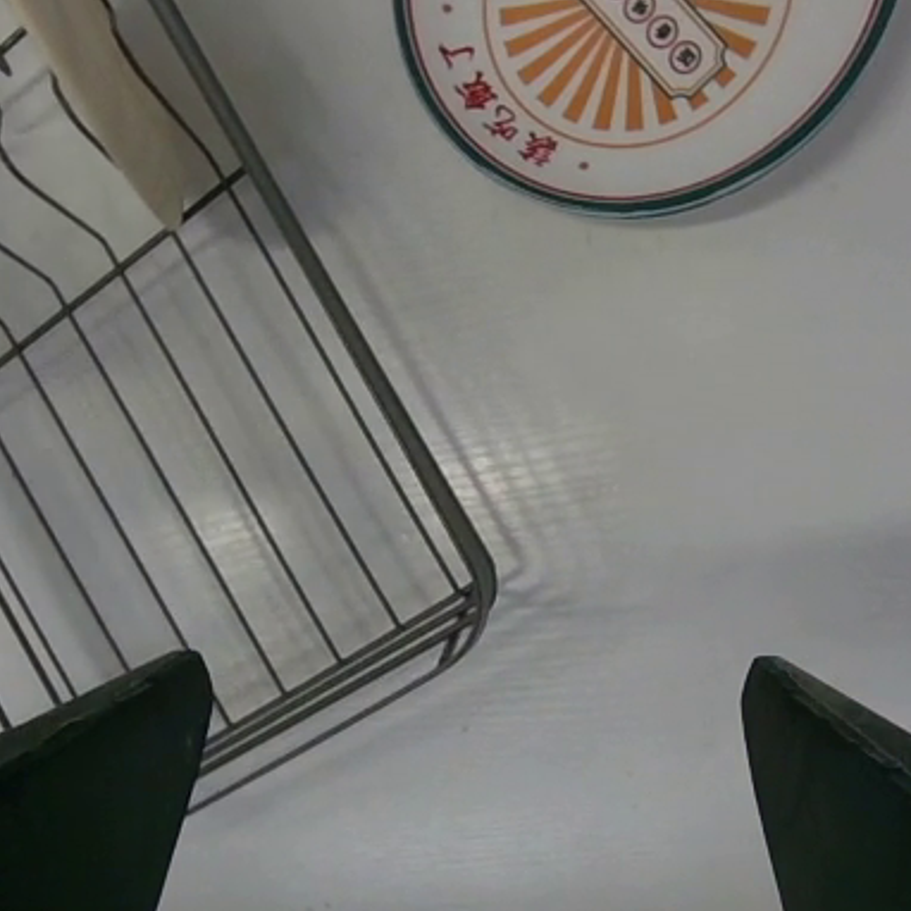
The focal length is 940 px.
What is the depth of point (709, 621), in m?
0.366
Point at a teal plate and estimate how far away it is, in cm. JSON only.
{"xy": [616, 103], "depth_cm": 34.2}
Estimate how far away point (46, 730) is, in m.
0.106
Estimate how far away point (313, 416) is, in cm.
39.4
